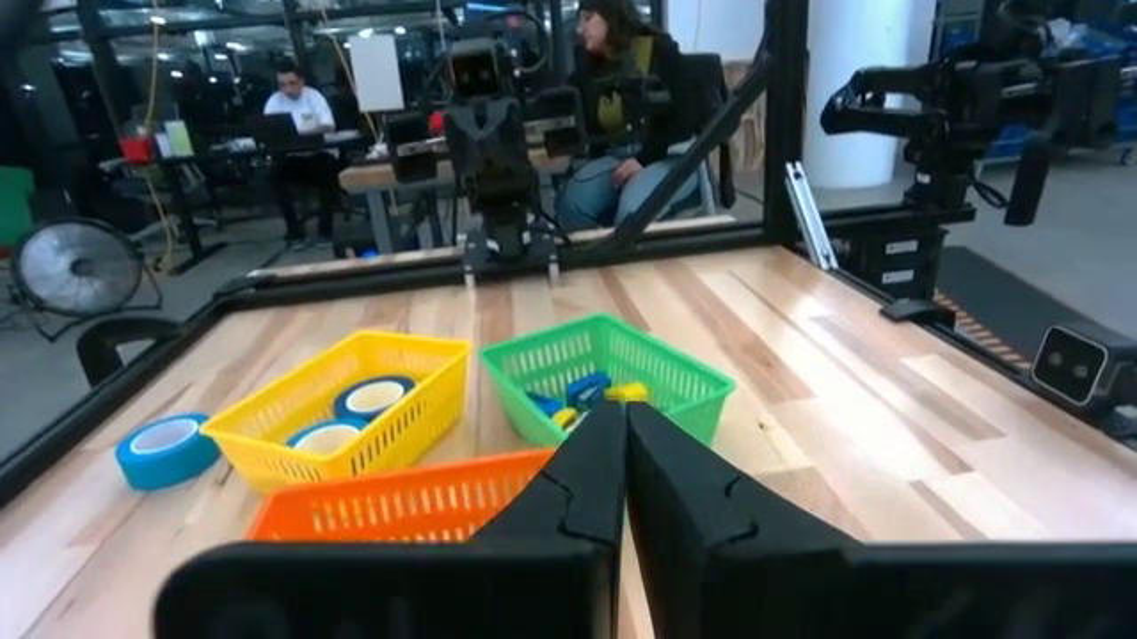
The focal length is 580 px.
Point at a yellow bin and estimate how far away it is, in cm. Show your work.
Pixel: (286, 407)
Edge pixels: (246, 480), (472, 345)
Size in pixels = sqrt((472 - 246)**2 + (480 - 345)**2) = 263 px
Physical size ~ 16.8 cm
Depth = focal length * physical size / size in pixels = 580 * 16.8 / 263 = 37.0 cm
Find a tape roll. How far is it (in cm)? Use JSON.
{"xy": [167, 453], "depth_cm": 39.1}
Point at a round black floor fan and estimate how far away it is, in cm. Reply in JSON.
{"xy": [80, 268], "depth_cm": 311.5}
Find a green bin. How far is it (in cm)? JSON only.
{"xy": [542, 361], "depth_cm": 44.2}
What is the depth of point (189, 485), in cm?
39.3
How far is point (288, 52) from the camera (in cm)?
377.4
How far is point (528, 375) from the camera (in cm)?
43.7
